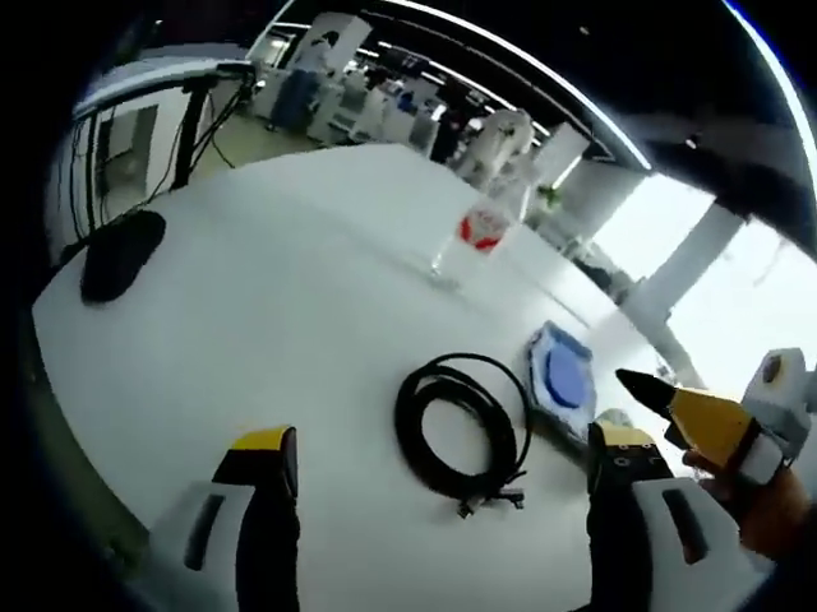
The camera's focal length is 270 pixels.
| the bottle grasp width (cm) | 5 |
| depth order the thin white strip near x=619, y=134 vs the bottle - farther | thin white strip |
